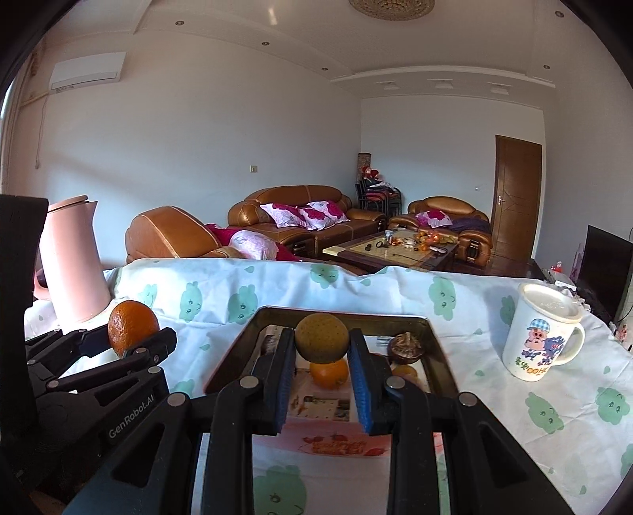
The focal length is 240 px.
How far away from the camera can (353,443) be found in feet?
0.460

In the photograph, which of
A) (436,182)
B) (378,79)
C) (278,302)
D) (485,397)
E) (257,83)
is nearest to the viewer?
(485,397)

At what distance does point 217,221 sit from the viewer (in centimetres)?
253.8

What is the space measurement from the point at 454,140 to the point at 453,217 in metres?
1.476

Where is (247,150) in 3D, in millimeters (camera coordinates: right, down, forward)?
(-861, -1472, 2570)

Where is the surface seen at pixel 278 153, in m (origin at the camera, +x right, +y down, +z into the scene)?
(-0.543, -1.583, 2.935)

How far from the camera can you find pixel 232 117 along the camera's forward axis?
7.433 ft

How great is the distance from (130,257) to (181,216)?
848 mm

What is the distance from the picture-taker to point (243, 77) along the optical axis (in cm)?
214.5

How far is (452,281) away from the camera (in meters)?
0.319

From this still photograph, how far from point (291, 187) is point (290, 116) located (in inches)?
43.21

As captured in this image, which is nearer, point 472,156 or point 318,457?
point 318,457

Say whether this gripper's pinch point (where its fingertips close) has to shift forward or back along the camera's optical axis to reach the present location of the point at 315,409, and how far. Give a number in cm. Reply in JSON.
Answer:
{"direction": "forward", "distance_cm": 6.6}

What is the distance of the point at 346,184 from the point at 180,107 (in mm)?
3132

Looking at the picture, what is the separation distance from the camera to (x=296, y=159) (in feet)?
10.513

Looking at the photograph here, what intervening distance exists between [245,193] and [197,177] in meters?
0.673

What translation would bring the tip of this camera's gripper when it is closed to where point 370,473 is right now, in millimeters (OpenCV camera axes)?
(37, 113, 4)

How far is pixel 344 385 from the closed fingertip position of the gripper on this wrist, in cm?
12.2

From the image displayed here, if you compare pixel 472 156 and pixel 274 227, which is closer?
pixel 274 227

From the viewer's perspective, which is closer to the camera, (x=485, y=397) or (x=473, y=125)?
(x=485, y=397)

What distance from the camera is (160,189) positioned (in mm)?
1911

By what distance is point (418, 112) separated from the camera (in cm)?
346.5

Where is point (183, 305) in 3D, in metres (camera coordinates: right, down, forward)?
(-0.213, 0.051, 0.338)

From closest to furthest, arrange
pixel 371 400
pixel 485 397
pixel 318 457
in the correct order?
pixel 371 400 → pixel 318 457 → pixel 485 397

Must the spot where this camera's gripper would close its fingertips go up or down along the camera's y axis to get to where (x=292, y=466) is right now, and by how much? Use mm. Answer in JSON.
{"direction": "down", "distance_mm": 109}

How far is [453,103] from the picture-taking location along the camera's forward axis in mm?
3028

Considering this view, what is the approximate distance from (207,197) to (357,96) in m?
3.624
